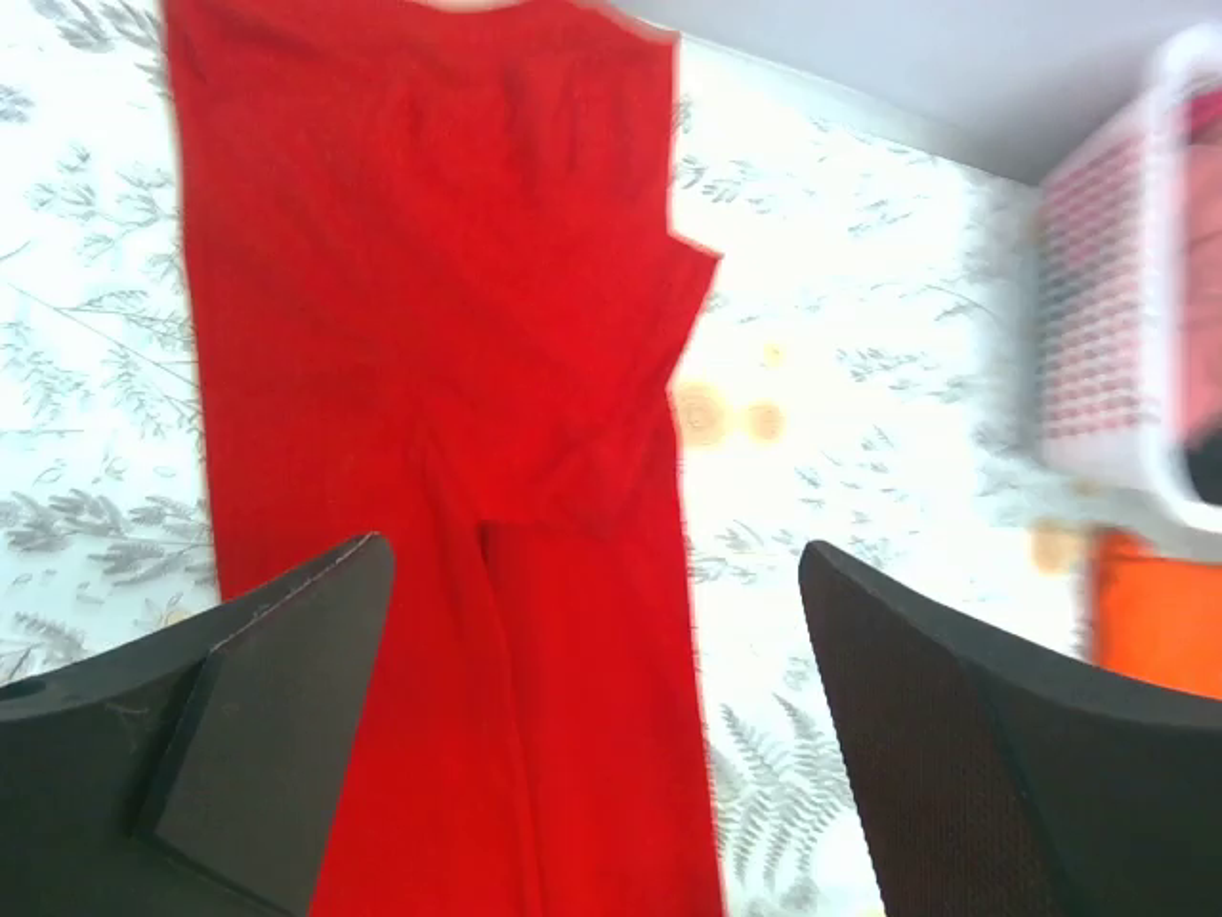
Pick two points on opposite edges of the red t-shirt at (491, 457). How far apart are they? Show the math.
Actual size ≈ 21.8 cm
Opposite edges: (205, 460), (678, 456)
Size in the image = √((678 − 205)² + (460 − 456)²) = 473 px
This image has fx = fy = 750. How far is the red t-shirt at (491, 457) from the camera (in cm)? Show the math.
Distance = focal length × actual size ÷ size in the image = 750 × 21.8 ÷ 473 = 34.6 cm
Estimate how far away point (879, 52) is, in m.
0.409
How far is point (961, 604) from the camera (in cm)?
45.0
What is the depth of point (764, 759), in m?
0.394
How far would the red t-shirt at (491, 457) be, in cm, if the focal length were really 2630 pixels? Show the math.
Distance = focal length × actual size ÷ size in the image = 2630 × 21.8 ÷ 473 = 121.2 cm
